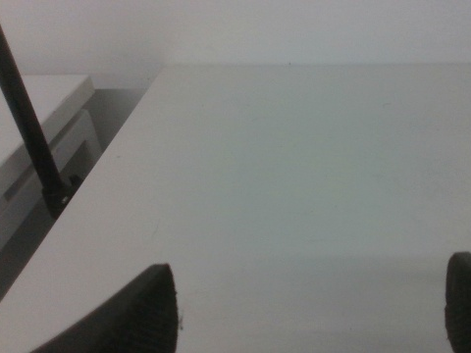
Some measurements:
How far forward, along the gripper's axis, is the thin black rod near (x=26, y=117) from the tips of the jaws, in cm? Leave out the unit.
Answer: 28.8
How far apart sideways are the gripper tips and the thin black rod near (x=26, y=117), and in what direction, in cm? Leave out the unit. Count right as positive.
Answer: -24.5
